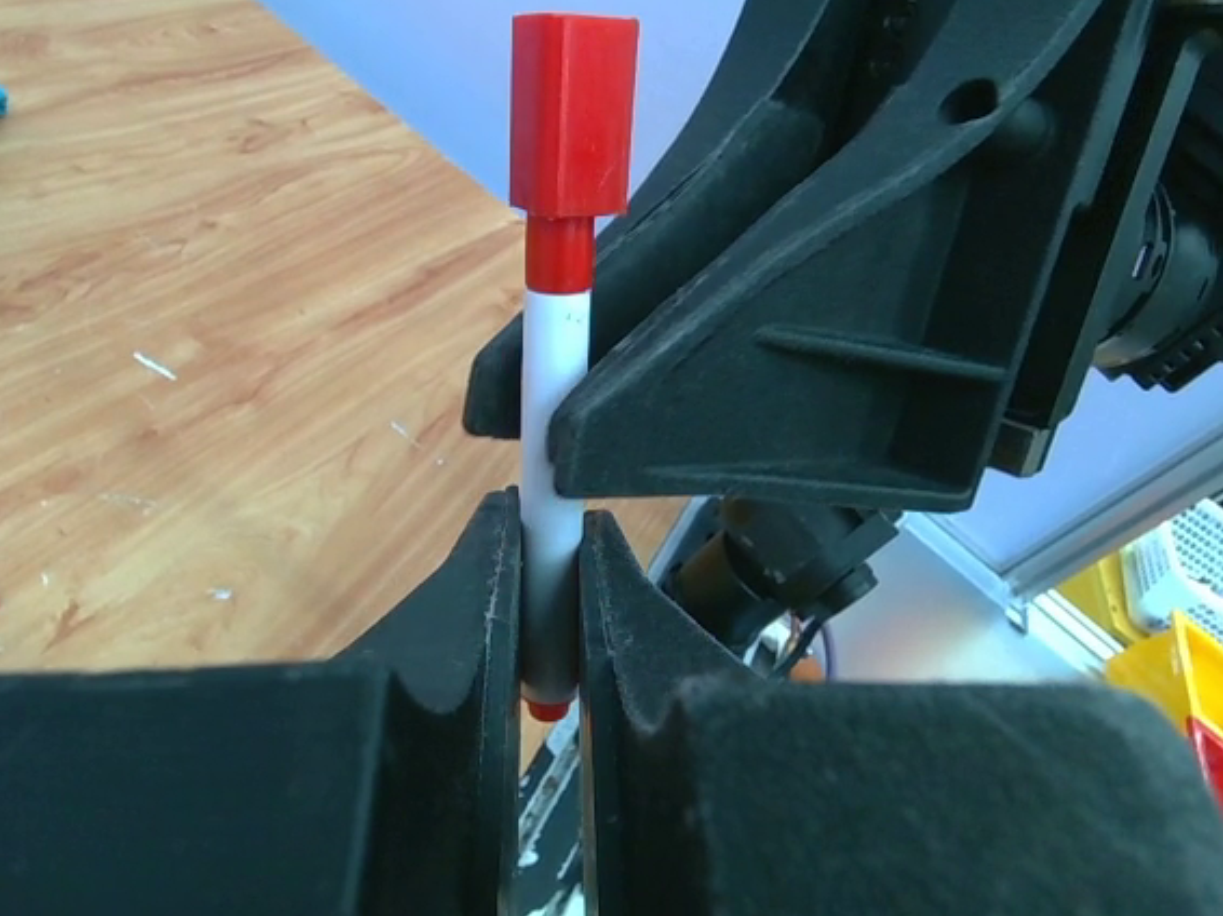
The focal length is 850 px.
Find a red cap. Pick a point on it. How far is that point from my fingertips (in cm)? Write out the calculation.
Where the fingertips would meet: pixel (553, 521), depth ≈ 14.9 cm
Red cap: pixel (571, 61), depth ≈ 9.7 cm
Forward = object depth - fingertip depth = 9.7 - 14.9 = -5.2 cm
Right of the fingertips ≈ 0.2 cm
Down from the fingertips ≈ -5.9 cm
Total distance = √(forward² + right² + down²) = √((-5.2)² + 0.2² + (-5.9)²) = 7.9 cm
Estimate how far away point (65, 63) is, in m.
0.591
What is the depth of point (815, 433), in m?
0.133
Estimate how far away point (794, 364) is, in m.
0.124
